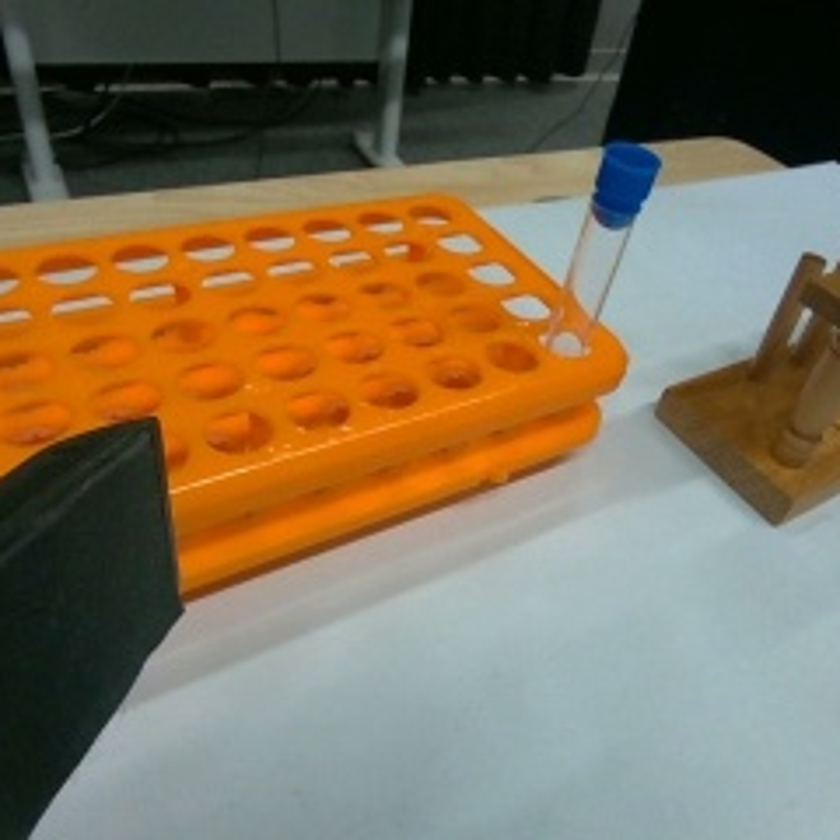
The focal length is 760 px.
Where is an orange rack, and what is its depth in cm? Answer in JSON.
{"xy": [351, 383], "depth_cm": 22.3}
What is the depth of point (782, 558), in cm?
26.7
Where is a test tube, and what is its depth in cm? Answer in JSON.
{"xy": [628, 162], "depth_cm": 21.2}
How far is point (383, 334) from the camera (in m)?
0.243
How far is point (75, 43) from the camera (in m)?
1.435
